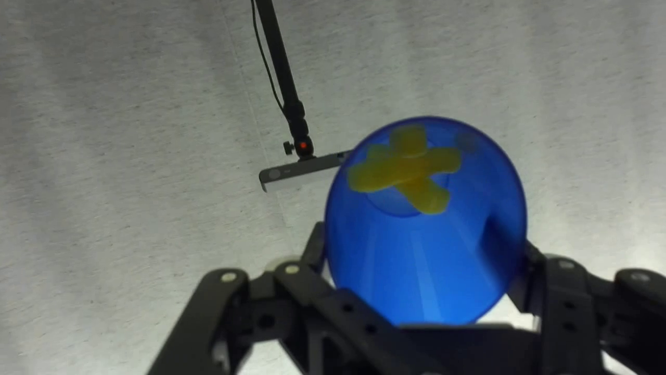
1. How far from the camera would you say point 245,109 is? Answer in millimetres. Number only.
1012
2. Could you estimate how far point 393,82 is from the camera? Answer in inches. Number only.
40.5
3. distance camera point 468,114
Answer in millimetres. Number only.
1063
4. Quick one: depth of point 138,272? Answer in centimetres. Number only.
106.2
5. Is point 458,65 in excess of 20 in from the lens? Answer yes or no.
Yes
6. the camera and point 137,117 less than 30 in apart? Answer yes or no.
No
